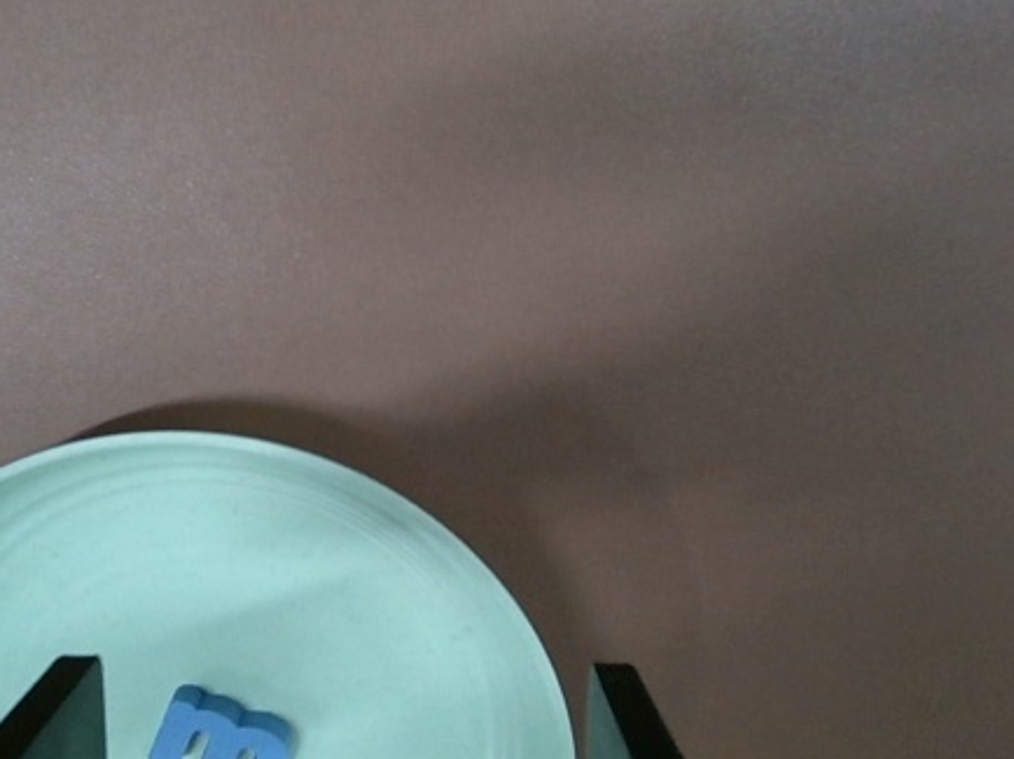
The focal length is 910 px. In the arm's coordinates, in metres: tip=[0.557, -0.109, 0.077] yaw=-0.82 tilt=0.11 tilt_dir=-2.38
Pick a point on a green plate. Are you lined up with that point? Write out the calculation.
Green plate: pixel (421, 624)
Spot straight below the gripper: (365, 550)
Error right in the image: about 0.015 m
Error up in the image: about -0.022 m
Image right, in the arm's axes = (cos(yaw), sin(yaw)) = (cos(-0.82), sin(-0.82)) = (0.682, -0.731)
Image up, in the arm's axes = (-sin(yaw), cos(yaw)) = (0.731, 0.682)
Move = error right * image right + error up * image up = 0.015 * (0.682, -0.731) + (-0.022) * (0.731, 0.682) = (-0.006, -0.026) m
New position = tip + move = (0.557, -0.109) + (-0.006, -0.026) = (0.551, -0.135) m
Distance to move = sqrt((-0.006)^2 + (-0.026)^2) = 0.027 m
Lined up (within 0.02 m)? 0.027 >= 0.02, so no
